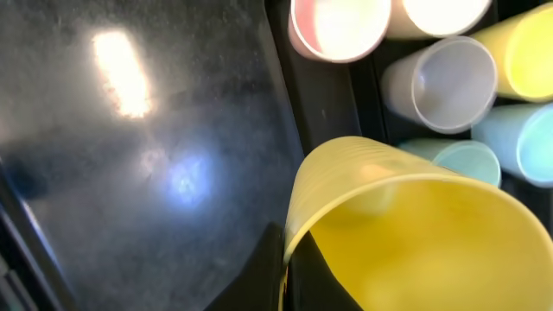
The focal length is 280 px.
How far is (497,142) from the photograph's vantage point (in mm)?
269

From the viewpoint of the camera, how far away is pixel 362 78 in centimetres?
29.9

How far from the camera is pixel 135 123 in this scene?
0.945 ft

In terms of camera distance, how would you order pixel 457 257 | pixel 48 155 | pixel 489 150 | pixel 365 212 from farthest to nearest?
pixel 48 155
pixel 489 150
pixel 365 212
pixel 457 257

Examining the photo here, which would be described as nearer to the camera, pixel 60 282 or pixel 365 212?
pixel 365 212

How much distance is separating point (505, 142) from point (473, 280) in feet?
0.74

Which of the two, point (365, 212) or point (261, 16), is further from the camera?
point (261, 16)

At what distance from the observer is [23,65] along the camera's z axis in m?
0.26

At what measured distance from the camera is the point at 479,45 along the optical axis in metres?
0.22

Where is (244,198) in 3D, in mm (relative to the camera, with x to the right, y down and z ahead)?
(-29, 48, 321)

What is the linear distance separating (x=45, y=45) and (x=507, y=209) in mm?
356

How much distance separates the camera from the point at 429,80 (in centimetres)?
25.3

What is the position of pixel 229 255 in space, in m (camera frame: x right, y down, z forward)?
(-0.049, 0.119, 0.335)

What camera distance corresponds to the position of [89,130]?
11.16 inches

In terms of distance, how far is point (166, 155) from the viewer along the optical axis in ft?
0.98

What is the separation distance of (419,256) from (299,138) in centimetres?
20.5

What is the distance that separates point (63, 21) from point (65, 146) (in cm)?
12.0

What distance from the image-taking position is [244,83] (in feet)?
0.96

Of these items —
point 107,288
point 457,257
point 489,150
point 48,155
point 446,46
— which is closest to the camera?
point 457,257

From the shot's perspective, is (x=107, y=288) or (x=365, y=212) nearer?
(x=365, y=212)

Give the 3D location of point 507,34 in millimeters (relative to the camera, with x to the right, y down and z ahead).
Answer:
(199, -102, 232)

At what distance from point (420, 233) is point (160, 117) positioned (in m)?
0.26

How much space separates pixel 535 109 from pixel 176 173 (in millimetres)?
351
